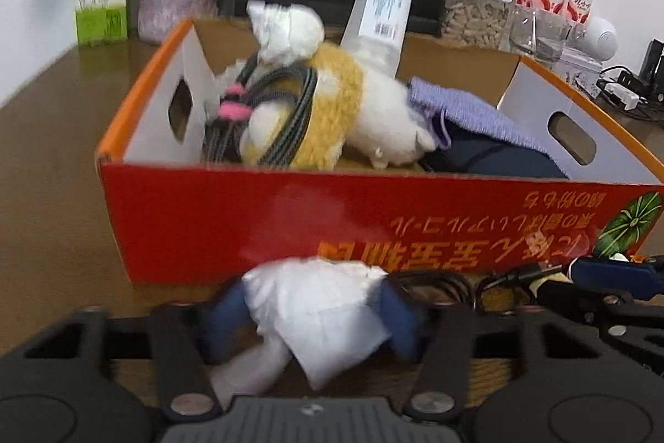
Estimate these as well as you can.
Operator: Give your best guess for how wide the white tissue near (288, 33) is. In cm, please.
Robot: 4.0
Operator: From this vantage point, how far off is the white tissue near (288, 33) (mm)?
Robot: 216
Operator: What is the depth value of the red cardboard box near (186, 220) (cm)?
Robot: 15.7
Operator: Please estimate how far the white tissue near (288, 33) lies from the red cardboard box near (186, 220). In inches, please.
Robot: 4.7
